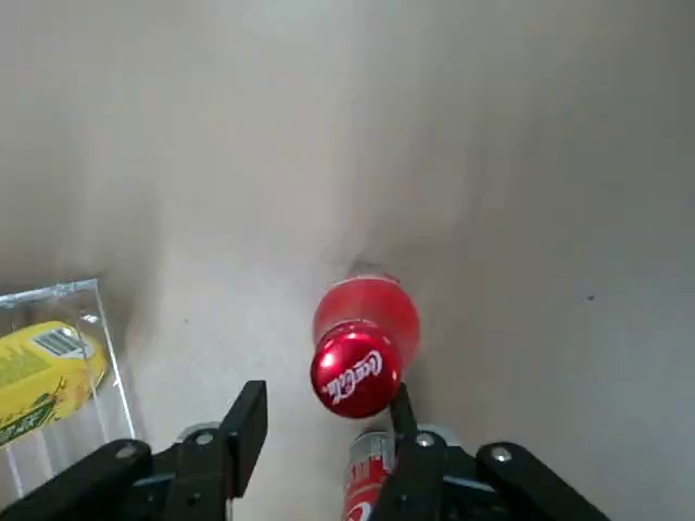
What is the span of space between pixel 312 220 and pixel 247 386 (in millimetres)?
182

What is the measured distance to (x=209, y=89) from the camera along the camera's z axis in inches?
11.99

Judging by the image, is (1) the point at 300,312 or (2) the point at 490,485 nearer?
(2) the point at 490,485

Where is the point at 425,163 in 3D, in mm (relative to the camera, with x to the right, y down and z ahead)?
(54, -74, 302)

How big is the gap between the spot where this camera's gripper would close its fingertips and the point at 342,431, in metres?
0.182

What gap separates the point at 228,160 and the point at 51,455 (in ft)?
0.902

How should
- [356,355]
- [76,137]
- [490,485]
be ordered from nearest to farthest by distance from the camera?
1. [490,485]
2. [356,355]
3. [76,137]

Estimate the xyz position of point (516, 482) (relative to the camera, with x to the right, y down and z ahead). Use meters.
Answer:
(0.036, 0.047, 0.090)

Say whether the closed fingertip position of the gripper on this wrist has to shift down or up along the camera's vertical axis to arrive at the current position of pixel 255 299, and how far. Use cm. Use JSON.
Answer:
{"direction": "up", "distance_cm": 2.6}

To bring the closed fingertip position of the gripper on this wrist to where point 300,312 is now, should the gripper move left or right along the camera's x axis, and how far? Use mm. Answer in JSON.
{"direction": "left", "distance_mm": 28}

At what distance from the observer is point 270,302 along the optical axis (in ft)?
1.035

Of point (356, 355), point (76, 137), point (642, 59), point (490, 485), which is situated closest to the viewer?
point (490, 485)

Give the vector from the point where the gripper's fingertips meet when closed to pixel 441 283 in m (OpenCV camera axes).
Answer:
(0.076, -0.038, 0.152)

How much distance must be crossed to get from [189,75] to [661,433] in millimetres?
436

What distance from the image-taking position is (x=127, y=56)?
1.001 ft

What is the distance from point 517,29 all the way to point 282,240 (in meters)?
0.222

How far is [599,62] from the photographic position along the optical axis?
290mm

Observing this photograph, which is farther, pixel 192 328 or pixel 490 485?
pixel 192 328

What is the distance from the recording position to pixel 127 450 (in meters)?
0.102

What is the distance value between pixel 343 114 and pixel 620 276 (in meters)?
0.231

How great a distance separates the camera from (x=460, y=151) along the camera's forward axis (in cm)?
30.0

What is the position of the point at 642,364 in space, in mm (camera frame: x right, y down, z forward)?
(215, 72, 306)

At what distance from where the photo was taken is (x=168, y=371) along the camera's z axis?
0.324 metres

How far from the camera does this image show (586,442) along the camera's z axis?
313 mm

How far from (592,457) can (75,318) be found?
1.332 feet

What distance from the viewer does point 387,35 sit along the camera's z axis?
0.969 ft

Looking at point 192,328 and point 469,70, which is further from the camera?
point 192,328
